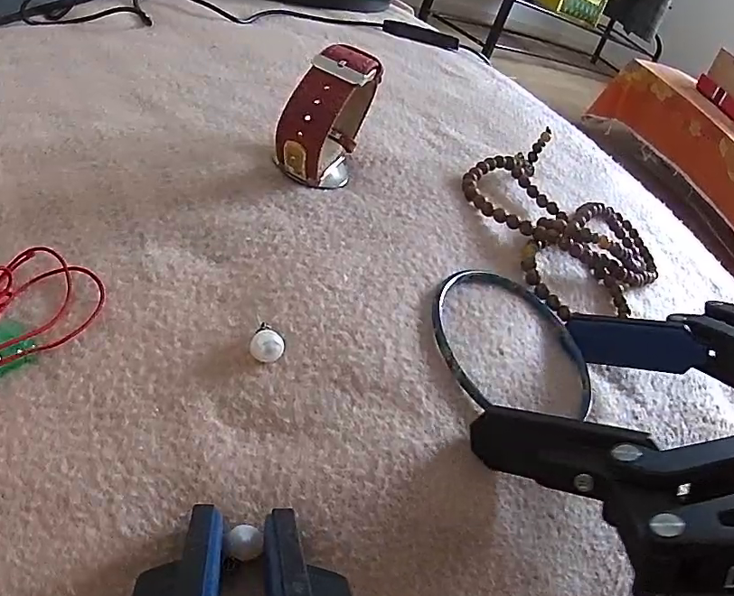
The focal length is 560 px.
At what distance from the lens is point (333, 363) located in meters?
0.155

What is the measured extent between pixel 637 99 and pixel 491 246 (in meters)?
1.523

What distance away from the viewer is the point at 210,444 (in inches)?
4.90

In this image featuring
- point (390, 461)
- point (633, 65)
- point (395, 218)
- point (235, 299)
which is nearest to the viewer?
point (390, 461)

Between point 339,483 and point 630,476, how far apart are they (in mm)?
70

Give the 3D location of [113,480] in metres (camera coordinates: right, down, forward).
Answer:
(-0.055, 0.040, 0.109)

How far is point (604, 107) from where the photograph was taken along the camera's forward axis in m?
1.508

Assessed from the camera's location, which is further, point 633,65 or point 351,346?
point 633,65

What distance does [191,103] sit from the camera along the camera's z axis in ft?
0.786

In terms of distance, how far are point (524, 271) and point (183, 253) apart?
135 millimetres

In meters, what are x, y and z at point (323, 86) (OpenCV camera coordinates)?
(-0.012, -0.075, 0.187)

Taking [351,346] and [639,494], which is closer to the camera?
[639,494]

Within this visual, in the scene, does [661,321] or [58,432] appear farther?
[661,321]

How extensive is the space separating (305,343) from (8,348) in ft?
0.267

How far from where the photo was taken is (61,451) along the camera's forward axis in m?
0.109

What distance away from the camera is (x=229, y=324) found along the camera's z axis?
152mm

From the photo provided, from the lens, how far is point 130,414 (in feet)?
0.400

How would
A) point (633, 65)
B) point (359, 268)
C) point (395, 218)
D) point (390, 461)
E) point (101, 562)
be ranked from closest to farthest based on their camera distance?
1. point (101, 562)
2. point (390, 461)
3. point (359, 268)
4. point (395, 218)
5. point (633, 65)

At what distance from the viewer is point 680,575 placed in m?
0.089

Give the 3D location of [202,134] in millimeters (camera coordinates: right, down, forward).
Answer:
(-65, -71, 221)

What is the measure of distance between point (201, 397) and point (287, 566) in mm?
57

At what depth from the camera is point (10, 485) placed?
9.8cm

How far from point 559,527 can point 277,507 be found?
8.3 cm
